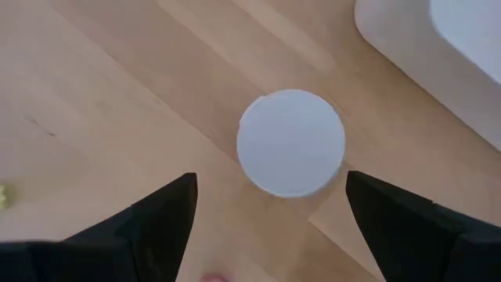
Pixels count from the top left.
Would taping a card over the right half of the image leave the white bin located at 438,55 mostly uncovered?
No.

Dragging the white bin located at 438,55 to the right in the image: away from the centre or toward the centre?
Away from the centre.

